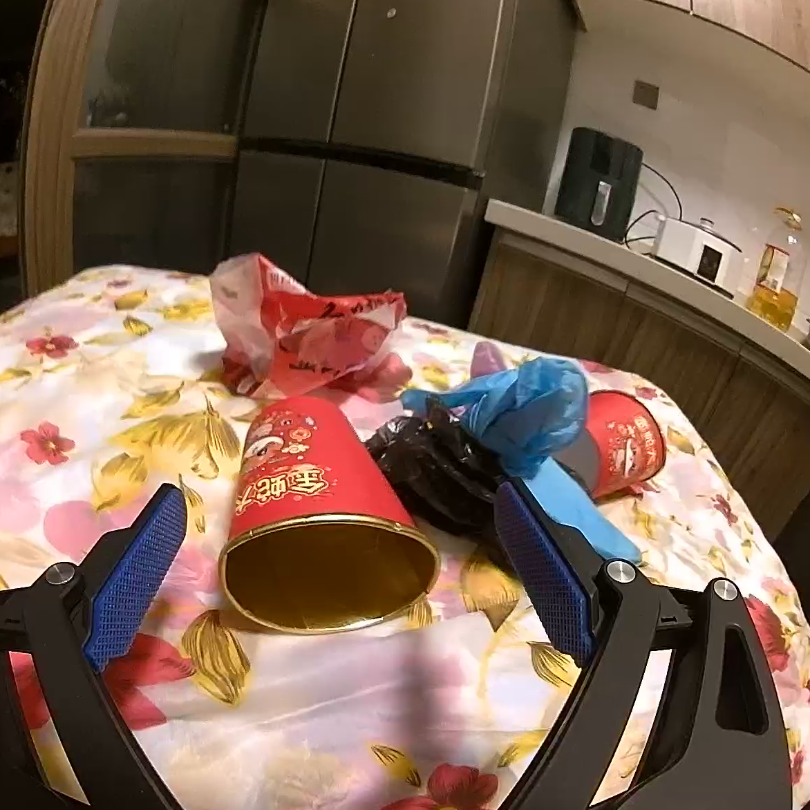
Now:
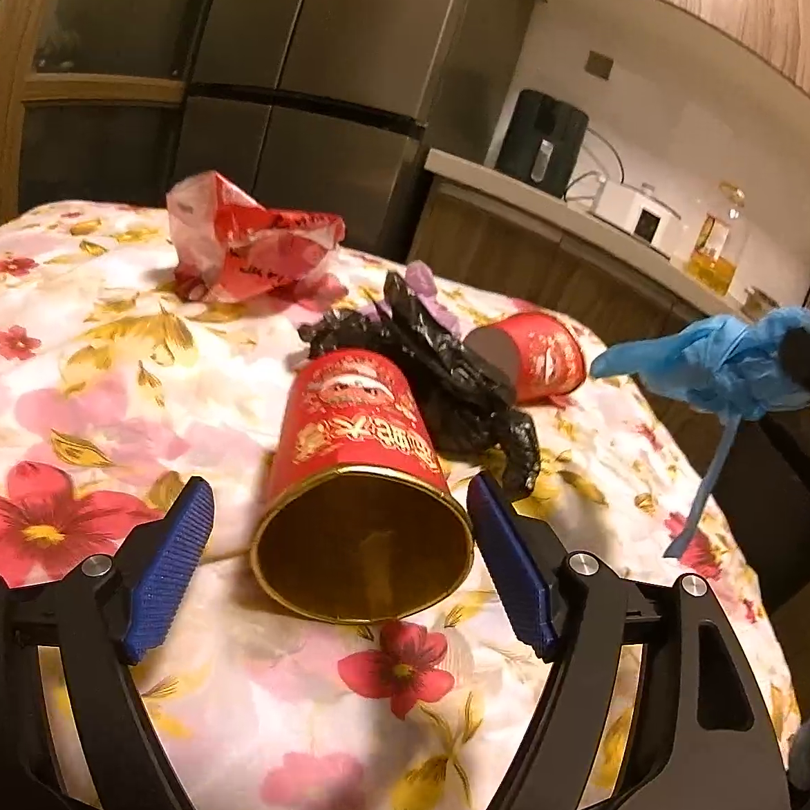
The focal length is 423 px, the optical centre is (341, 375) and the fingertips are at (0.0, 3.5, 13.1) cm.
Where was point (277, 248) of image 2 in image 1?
[333, 332]
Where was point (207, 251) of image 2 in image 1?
[256, 339]
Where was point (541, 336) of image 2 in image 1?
[621, 425]
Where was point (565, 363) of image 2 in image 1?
[645, 452]
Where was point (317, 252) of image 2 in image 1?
[377, 335]
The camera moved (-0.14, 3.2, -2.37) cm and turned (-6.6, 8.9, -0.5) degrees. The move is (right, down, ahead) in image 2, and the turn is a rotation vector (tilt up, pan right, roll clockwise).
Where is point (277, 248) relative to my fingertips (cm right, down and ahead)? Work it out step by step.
Same point in image 1: (333, 332)
Lens distortion: too large to triangulate
Depth by eye ≈ 27.8 cm
Right of the camera ≈ -4.4 cm
Down from the camera ≈ -8.7 cm
From the fingertips = (right, down, depth) − fingertips = (-4.4, -8.7, 27.8) − (0.0, 3.5, 13.1) = (-4.4, -12.2, 14.7) cm
Between the fingers? no
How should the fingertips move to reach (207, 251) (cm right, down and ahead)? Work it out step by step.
Same point in image 1: (256, 339)
Lens distortion: too large to triangulate
Depth by eye ≈ 25.7 cm
Right of the camera ≈ -8.7 cm
Down from the camera ≈ -8.0 cm
From the fingertips = (right, down, depth) − fingertips = (-8.7, -8.0, 25.7) − (0.0, 3.5, 13.1) = (-8.7, -11.5, 12.6) cm
Between the fingers? no
